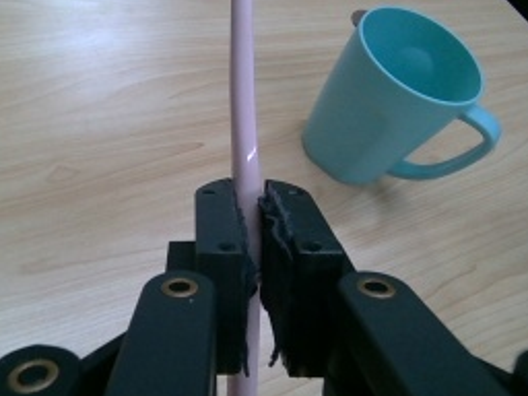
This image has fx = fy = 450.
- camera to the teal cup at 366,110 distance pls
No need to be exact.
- 11 inches
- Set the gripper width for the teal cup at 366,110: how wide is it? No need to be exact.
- 4 inches
